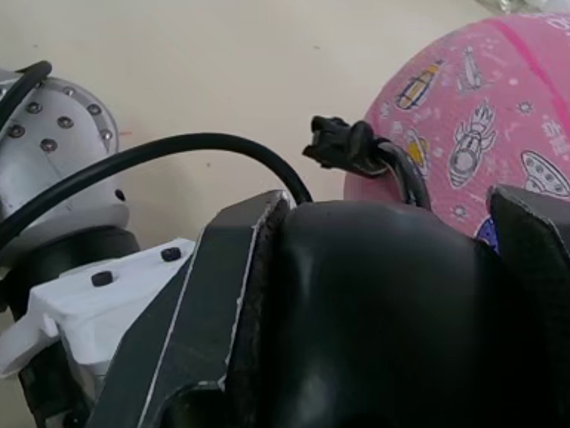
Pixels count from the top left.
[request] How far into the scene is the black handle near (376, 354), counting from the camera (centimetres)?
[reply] I'd estimate 6.9 centimetres.
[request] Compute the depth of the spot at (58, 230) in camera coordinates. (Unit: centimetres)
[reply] I'd say 20.7 centimetres.
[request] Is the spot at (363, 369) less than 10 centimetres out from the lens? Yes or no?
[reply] yes
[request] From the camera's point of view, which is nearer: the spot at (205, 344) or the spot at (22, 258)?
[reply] The spot at (205, 344) is nearer.
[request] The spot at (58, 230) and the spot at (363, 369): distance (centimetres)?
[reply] Approximately 16.4 centimetres.
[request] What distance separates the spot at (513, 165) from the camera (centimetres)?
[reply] Maybe 20.6 centimetres.
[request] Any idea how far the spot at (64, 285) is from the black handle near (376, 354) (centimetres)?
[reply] Straight line: 13.0 centimetres.
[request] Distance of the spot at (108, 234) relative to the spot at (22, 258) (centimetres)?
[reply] They're about 2.9 centimetres apart.
